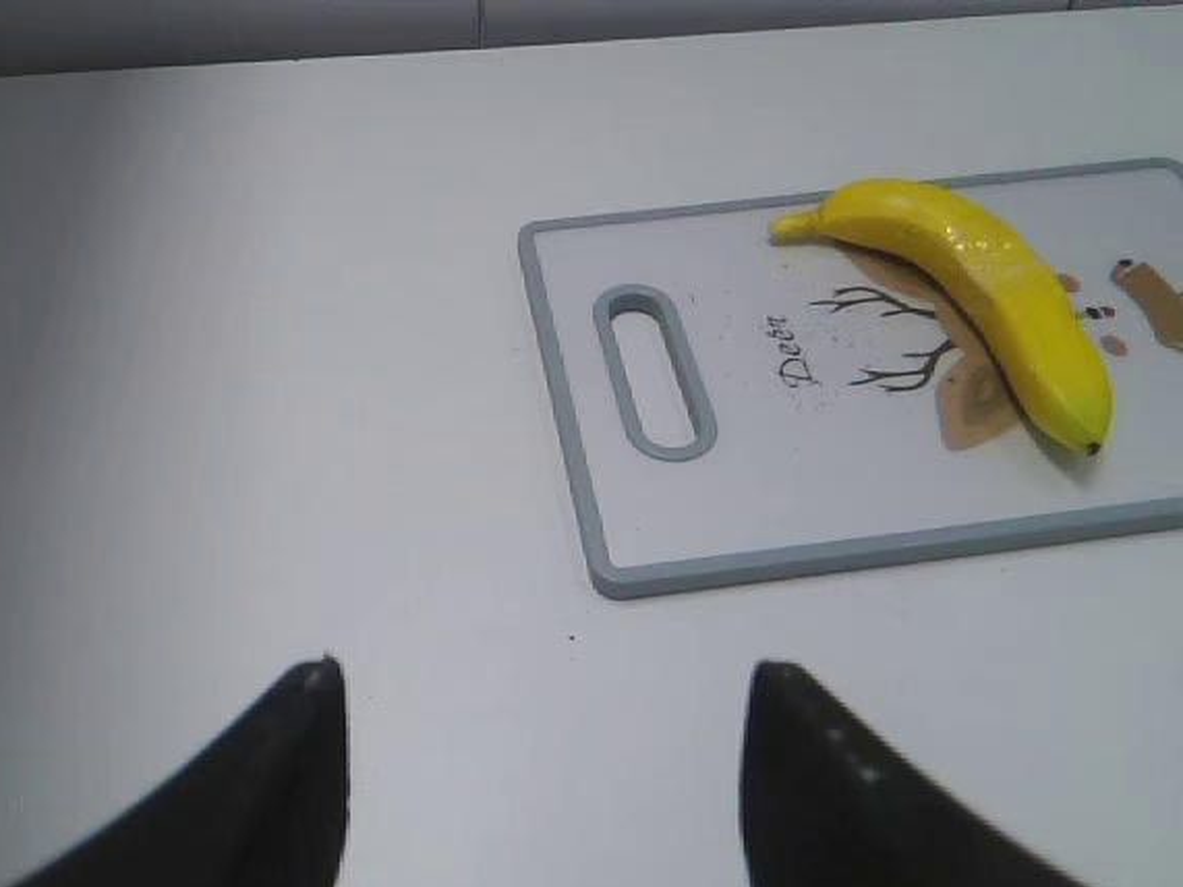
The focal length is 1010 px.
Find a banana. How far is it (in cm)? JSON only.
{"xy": [987, 268], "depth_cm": 45.8}
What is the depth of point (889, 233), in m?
0.492
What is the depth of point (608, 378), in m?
0.459
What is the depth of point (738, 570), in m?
0.393
